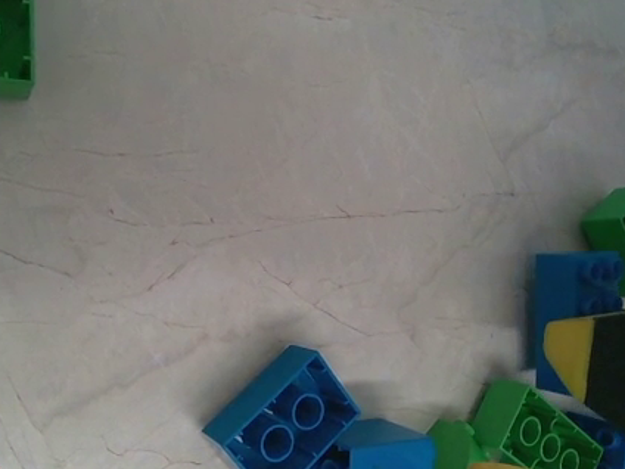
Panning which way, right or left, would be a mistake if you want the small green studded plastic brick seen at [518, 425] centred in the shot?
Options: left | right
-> left
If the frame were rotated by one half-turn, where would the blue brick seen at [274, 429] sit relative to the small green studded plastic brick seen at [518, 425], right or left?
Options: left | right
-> right
